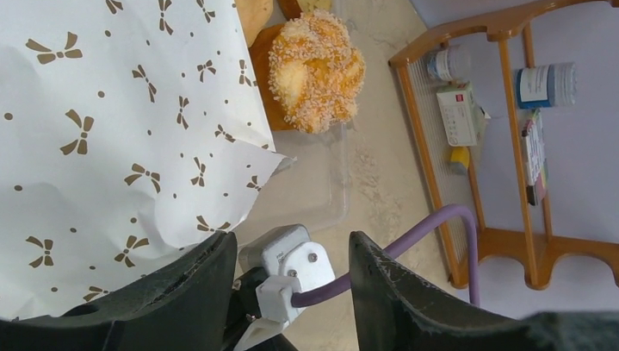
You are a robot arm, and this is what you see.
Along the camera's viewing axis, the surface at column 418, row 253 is 68 centimetres out.
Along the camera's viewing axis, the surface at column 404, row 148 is 63 centimetres out.
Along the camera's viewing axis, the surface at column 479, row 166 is 86 centimetres out.
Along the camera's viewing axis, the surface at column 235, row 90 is 24 centimetres out.
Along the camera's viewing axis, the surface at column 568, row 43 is 63 centimetres out.
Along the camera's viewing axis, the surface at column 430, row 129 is 67 centimetres out.
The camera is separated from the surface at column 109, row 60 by 15 centimetres.
